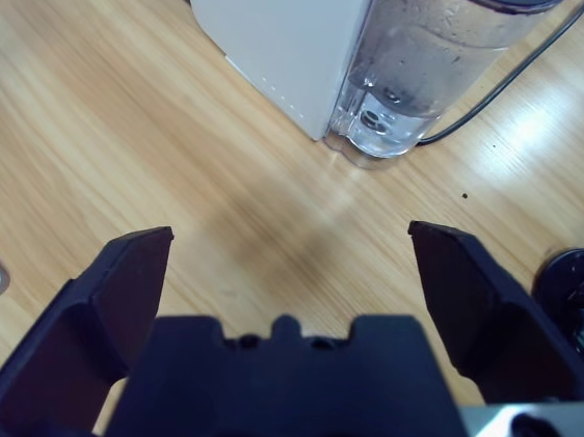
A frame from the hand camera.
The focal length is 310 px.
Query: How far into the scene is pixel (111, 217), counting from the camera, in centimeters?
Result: 26 cm, roughly.
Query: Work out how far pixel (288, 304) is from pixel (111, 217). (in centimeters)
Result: Approximately 17 cm.
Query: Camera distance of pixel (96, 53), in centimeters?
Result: 30 cm or so.
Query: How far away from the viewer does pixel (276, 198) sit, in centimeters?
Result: 28 cm, roughly.
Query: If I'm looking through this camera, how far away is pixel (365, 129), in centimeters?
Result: 25 cm, roughly.
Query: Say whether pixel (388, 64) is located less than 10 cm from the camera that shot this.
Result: no
